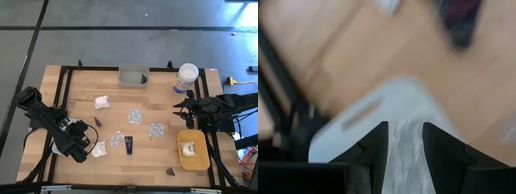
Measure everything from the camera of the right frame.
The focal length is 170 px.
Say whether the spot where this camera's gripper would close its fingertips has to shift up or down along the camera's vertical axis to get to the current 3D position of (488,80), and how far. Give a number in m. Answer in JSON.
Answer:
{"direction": "up", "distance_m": 0.039}

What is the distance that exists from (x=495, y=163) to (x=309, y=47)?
12.45 inches

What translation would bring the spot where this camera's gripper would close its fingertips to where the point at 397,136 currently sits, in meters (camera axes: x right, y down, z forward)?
(0.002, 0.030, 0.113)

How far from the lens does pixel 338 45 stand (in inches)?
10.86

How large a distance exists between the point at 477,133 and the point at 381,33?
7.01 inches

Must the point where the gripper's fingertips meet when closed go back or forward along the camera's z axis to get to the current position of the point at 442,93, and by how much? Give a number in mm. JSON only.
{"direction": "forward", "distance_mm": 97}

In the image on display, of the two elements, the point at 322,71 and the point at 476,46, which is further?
the point at 322,71

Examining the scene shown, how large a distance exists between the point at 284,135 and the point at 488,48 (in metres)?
0.31

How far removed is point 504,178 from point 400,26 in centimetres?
22.7

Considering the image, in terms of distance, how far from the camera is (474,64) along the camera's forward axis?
194mm

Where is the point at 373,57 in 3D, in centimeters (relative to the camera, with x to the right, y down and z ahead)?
(-1.9, -5.6, 24.8)

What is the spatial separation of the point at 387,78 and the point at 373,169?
184 mm

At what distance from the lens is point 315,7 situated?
11.97 inches

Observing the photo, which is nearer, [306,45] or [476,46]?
[476,46]

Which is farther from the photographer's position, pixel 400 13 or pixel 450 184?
pixel 400 13

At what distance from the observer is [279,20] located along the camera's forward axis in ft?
1.12

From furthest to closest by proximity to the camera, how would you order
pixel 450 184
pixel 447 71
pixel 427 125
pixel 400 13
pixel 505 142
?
pixel 400 13 → pixel 447 71 → pixel 505 142 → pixel 427 125 → pixel 450 184

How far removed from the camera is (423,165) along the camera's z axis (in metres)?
0.20

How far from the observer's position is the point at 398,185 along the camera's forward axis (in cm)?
21.3

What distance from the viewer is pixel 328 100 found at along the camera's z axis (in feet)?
0.90

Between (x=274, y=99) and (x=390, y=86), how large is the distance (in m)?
0.21

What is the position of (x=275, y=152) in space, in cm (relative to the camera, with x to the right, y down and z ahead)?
(-11.7, 5.8, 18.2)

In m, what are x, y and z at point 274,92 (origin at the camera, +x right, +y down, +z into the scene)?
(-0.200, -0.008, 0.310)

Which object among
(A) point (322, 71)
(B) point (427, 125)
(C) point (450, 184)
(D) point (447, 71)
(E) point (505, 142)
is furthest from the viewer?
(A) point (322, 71)

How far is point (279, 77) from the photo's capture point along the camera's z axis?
30.3 cm

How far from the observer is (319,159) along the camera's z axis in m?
0.23

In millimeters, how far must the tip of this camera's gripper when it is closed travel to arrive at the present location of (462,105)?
115
